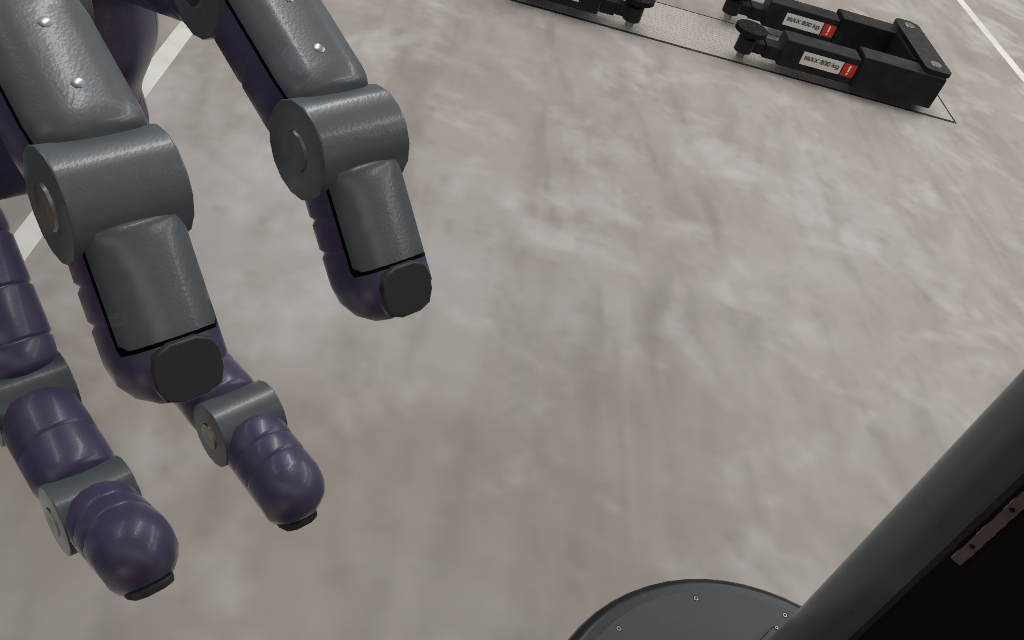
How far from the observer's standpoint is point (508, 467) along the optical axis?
1.655 m

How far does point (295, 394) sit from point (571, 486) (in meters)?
0.544

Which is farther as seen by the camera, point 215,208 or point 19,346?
point 215,208

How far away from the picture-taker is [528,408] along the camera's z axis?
1.776m

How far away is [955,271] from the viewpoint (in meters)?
2.614

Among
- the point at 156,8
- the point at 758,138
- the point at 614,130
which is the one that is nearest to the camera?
the point at 156,8

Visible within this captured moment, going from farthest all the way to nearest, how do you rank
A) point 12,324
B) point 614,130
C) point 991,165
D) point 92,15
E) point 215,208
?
1. point 991,165
2. point 614,130
3. point 215,208
4. point 12,324
5. point 92,15

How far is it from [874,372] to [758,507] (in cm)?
62.3

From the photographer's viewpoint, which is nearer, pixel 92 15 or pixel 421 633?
pixel 92 15

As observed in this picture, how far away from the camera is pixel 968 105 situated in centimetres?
362.6

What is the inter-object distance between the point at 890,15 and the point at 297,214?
340.1 centimetres

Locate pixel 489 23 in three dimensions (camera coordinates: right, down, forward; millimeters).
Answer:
(-77, -1013, 3024)

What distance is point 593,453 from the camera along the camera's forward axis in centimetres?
173.4

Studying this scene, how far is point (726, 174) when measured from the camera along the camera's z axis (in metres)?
2.684

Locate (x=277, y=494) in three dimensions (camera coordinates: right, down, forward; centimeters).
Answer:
(-6.2, 4.6, 23.5)

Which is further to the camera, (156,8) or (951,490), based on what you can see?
(951,490)

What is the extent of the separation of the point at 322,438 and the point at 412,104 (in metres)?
1.234

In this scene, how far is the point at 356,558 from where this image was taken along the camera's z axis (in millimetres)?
1439

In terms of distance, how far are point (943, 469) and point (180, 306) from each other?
85.4 cm

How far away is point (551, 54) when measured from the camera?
9.756 ft

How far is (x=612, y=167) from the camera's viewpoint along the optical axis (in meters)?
2.541

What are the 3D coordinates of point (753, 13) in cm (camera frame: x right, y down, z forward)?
(97.0, -123.1, 355.5)

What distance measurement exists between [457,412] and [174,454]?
1.700 ft
